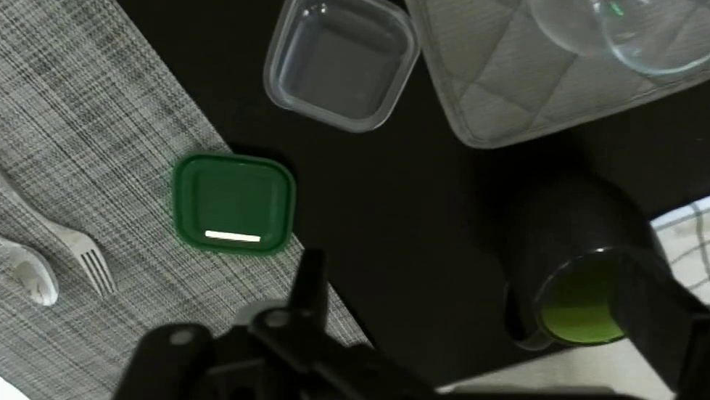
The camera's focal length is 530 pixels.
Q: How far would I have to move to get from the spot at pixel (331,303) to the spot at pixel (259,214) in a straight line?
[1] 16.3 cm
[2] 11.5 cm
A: [2]
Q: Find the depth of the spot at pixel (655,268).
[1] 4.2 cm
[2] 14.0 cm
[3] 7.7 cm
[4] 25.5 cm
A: [2]
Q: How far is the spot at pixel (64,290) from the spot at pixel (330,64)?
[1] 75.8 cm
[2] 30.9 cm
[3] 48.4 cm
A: [2]
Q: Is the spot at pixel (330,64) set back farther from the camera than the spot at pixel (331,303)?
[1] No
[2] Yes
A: [1]
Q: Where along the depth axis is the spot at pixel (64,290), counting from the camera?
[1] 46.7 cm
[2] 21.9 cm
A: [1]
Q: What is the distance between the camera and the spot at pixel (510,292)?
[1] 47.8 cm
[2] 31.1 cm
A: [1]
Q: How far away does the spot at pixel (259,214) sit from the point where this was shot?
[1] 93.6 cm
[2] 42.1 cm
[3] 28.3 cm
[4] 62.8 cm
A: [2]
